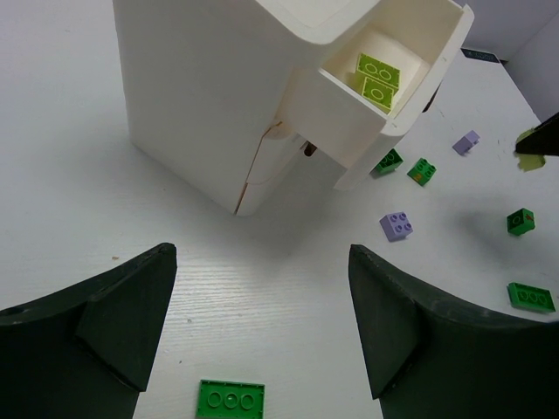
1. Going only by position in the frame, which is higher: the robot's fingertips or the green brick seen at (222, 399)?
In the frame, the robot's fingertips appear higher than the green brick seen at (222, 399).
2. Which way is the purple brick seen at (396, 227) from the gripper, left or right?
It's right for the purple brick seen at (396, 227).
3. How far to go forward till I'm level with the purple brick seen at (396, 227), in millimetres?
Estimated 199 millimetres.
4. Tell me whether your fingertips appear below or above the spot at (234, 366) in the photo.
In the photo, the fingertips are above the spot at (234, 366).
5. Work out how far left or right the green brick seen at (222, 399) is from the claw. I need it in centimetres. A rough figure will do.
My estimate is 4 centimetres to the left.
